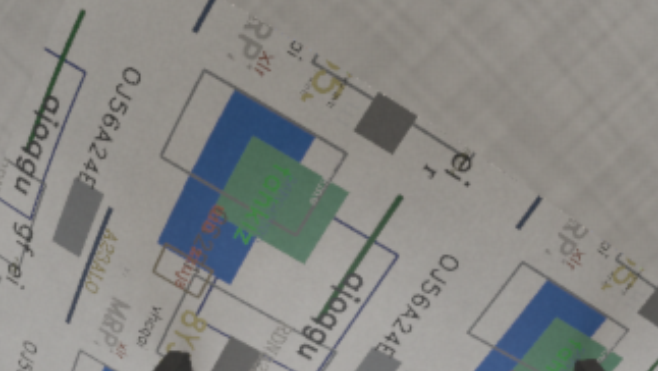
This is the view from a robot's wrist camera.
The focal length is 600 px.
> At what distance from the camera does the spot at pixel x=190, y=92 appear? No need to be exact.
Somewhere near 10 cm.
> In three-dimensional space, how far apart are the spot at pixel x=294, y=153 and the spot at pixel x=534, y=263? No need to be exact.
Looks like 5 cm.
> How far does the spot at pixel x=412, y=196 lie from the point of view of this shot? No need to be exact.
11 cm or so.
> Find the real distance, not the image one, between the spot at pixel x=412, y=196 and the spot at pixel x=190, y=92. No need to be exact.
Approximately 4 cm.
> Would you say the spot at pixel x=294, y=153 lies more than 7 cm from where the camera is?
Yes.
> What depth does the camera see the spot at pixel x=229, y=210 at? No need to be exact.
About 11 cm from the camera.
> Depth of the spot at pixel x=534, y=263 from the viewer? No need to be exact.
That's 11 cm.
